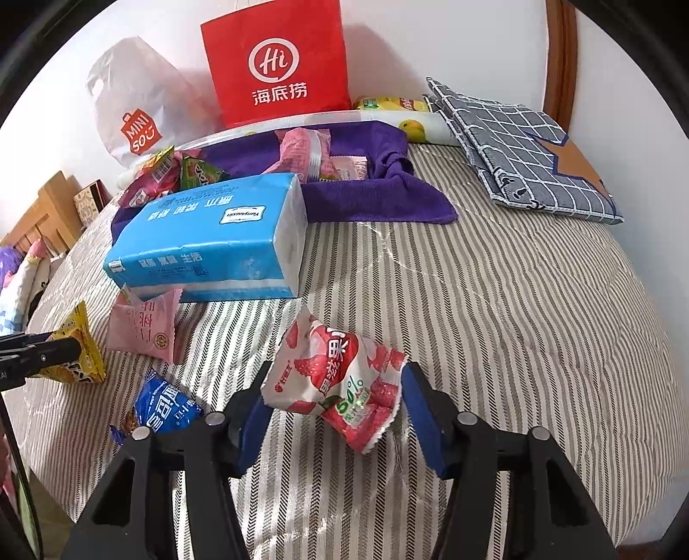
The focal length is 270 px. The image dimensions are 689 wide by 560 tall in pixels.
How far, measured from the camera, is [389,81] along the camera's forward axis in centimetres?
42.5

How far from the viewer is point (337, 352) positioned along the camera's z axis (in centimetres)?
10.7

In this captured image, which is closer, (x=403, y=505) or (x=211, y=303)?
(x=403, y=505)

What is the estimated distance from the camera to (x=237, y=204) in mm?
156

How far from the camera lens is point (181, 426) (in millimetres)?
110

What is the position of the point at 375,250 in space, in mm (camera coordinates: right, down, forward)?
(24, -23, 207)

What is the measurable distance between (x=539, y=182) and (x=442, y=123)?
18.2 cm

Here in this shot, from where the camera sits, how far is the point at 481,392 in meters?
0.124

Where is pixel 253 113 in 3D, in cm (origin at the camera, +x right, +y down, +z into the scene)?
(-15.7, -29.7, 38.2)

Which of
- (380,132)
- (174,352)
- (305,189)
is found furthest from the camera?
(380,132)

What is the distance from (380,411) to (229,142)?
0.425 m

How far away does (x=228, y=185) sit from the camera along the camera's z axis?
0.178 meters

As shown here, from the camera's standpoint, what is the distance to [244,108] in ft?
1.224

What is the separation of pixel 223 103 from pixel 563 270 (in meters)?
0.546

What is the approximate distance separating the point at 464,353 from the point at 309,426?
0.097 metres

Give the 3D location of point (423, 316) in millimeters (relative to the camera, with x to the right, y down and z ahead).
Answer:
(50, 23, 163)

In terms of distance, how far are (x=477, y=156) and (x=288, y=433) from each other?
337mm

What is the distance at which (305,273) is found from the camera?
194mm

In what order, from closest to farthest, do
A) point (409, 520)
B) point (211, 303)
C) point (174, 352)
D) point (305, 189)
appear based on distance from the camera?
point (409, 520) → point (174, 352) → point (211, 303) → point (305, 189)

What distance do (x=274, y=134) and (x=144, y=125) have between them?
281 mm

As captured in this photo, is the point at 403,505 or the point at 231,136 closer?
the point at 403,505

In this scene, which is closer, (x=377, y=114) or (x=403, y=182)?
(x=403, y=182)

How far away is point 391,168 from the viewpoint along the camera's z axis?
22.7 cm
